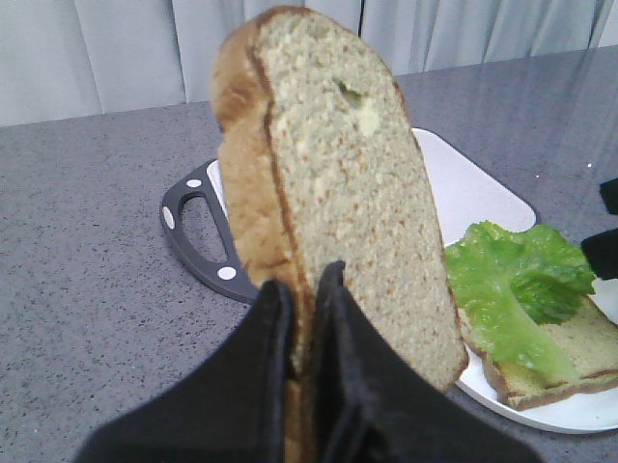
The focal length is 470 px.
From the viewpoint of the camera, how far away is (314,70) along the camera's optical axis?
0.140m

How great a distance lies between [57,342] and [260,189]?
310mm

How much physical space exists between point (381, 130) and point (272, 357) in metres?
0.106

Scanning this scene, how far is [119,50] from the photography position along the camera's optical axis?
0.625m

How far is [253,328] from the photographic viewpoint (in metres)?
0.094

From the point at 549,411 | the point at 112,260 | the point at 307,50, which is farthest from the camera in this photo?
the point at 112,260

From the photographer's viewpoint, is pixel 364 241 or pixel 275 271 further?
pixel 364 241

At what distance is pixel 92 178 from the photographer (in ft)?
1.751

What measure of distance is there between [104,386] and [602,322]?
35.5 cm

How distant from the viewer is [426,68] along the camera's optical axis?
0.842 meters

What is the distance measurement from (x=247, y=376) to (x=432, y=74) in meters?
0.829

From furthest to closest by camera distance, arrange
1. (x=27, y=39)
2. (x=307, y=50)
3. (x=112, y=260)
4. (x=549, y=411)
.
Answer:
(x=27, y=39), (x=112, y=260), (x=549, y=411), (x=307, y=50)

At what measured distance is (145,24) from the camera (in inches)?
24.36

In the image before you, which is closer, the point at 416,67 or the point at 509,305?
the point at 509,305

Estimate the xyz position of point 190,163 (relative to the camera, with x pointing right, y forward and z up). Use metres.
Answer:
(-0.142, 0.566, 0.056)

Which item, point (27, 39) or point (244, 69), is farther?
point (27, 39)

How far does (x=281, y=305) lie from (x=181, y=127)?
1.892ft

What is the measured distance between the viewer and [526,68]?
864mm

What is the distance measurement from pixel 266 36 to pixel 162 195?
0.412 metres

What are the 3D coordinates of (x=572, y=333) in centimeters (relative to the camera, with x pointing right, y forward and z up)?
(18.6, 33.9, -8.8)

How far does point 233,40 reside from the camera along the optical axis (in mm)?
127

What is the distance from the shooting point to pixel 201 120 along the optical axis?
663 mm

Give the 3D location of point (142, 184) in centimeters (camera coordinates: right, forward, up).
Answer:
(-18.6, 52.7, 2.8)
